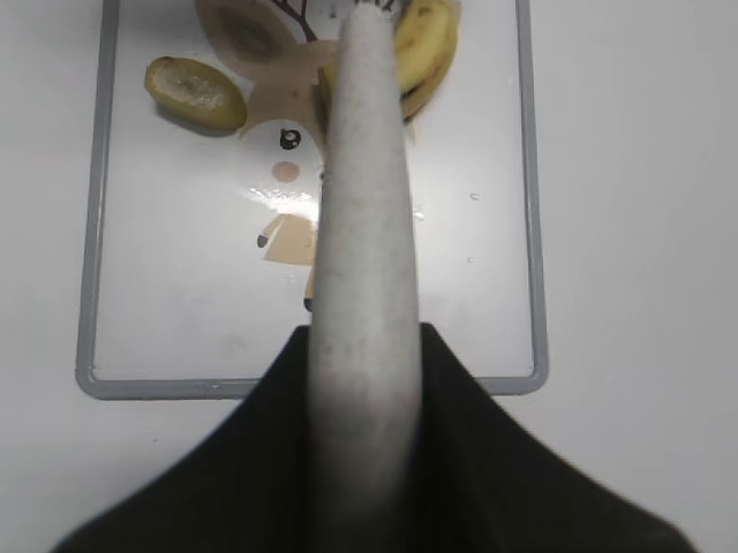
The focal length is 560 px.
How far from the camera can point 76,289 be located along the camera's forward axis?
266 millimetres

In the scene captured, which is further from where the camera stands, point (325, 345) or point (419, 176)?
point (419, 176)

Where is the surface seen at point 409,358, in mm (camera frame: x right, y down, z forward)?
(6, 16, 90)

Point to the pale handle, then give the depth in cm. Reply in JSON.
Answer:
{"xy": [363, 230], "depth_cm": 9.4}

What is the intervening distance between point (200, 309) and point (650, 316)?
0.723 feet

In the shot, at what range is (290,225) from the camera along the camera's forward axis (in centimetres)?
27.3

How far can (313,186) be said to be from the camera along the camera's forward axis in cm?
27.6

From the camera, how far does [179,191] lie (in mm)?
272

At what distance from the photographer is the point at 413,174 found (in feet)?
0.923

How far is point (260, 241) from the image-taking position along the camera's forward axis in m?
0.271

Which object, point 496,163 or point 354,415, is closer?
point 354,415

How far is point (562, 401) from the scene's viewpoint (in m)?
0.276

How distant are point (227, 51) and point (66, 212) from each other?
0.110m

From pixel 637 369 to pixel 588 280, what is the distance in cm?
4.9

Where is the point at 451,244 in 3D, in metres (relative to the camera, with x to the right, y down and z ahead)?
(0.039, -0.005, 0.279)

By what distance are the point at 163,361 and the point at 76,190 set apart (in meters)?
0.091

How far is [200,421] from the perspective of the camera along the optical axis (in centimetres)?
26.3

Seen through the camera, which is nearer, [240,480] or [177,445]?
[240,480]
